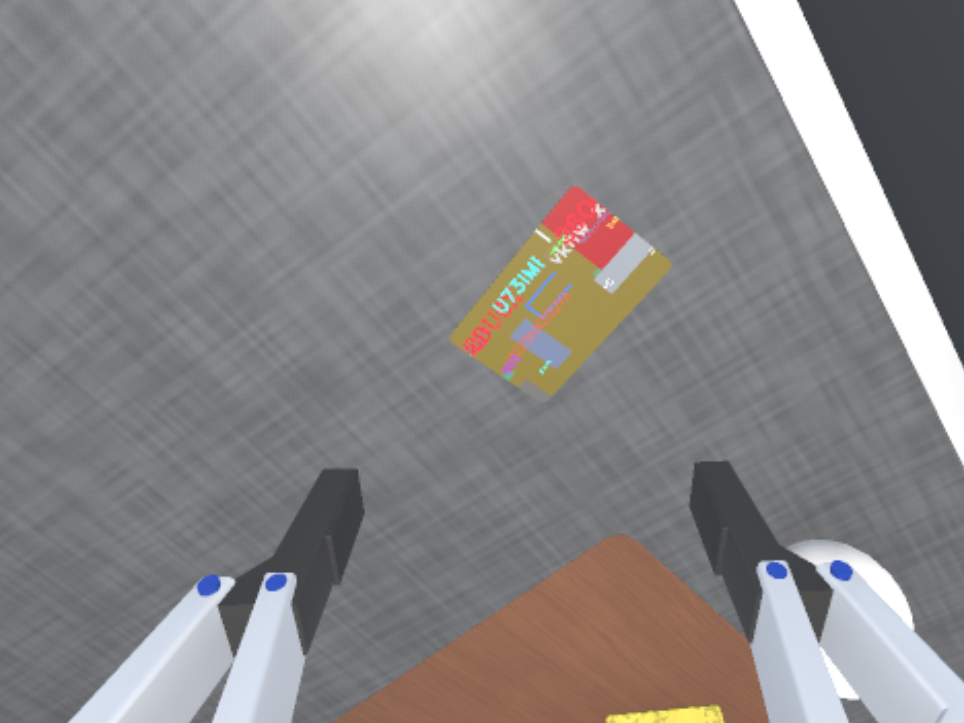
1. Is it the point at [487, 672] or the card that's closer to the gripper fingers?
A: the point at [487, 672] B: the card
B
2. how far do my fingers have to go to hit the point at [351, 351], each way
A: right by 76 mm, up by 2 mm and forward by 88 mm B: left by 76 mm, up by 2 mm and forward by 88 mm
B
